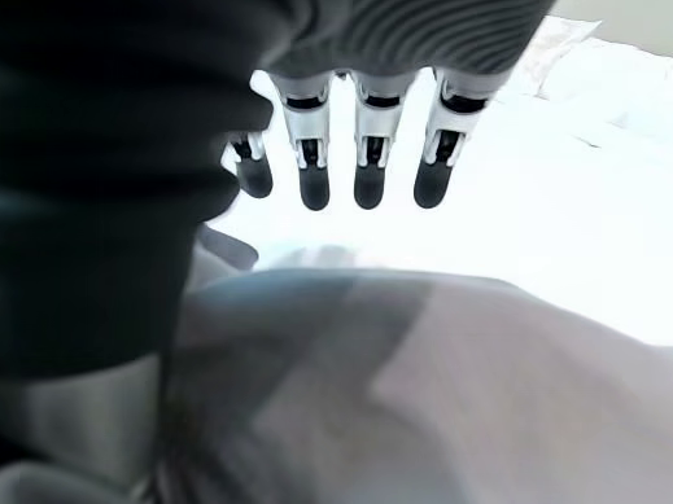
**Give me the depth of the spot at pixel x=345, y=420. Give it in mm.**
~132 mm

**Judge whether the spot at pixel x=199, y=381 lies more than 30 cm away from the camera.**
nope

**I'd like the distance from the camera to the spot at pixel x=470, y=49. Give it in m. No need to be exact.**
~0.09 m

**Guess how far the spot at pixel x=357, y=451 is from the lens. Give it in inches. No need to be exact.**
~5 in

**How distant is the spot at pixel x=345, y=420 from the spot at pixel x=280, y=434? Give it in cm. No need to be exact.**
~2 cm

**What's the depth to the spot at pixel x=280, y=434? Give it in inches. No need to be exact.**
~5 in

